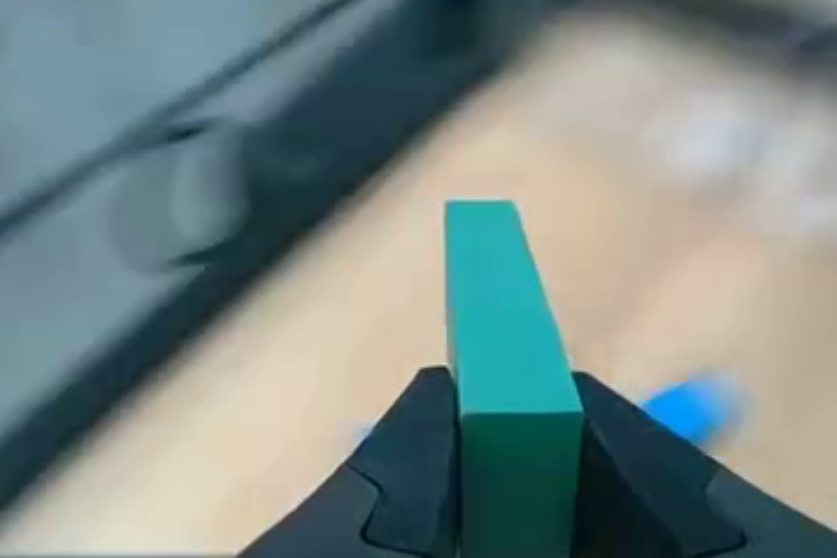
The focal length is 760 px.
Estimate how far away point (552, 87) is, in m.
0.479
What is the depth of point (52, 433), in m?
0.294
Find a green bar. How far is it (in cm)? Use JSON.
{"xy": [512, 377], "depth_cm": 9.3}
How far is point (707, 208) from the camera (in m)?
0.411
